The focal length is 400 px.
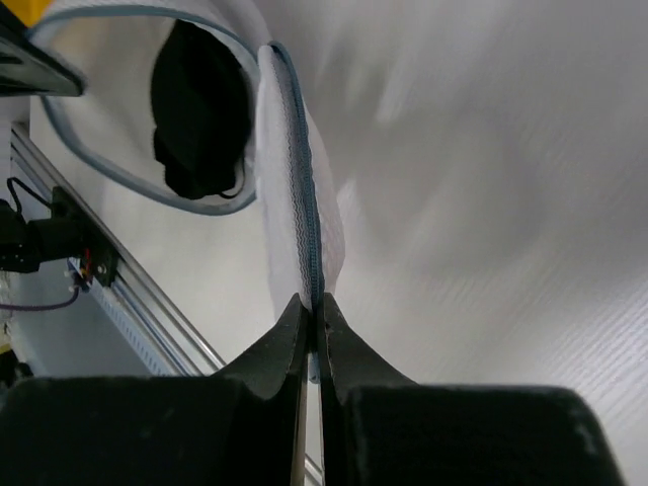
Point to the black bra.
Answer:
(197, 112)

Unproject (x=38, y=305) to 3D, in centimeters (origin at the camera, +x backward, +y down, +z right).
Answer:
(-79.7, 12.0, -57.9)

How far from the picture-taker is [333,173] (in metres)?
0.310

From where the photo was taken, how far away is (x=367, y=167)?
0.292 meters

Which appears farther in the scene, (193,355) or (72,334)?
(72,334)

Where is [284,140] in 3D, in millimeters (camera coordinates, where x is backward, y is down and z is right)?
(-143, -38, -14)

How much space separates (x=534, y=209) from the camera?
23.0 centimetres

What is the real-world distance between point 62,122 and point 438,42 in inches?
10.70

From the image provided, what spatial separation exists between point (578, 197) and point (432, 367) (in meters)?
0.148

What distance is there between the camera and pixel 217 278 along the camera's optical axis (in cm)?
42.7

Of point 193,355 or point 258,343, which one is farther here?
point 193,355

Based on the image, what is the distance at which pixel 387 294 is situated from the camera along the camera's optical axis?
30.0 cm

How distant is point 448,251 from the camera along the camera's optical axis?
26.6cm

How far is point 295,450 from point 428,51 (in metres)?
0.257

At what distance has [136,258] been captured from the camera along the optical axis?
1.733 ft

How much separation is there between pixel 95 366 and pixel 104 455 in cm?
76.4

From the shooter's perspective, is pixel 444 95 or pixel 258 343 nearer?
pixel 258 343

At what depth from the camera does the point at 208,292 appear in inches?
17.39
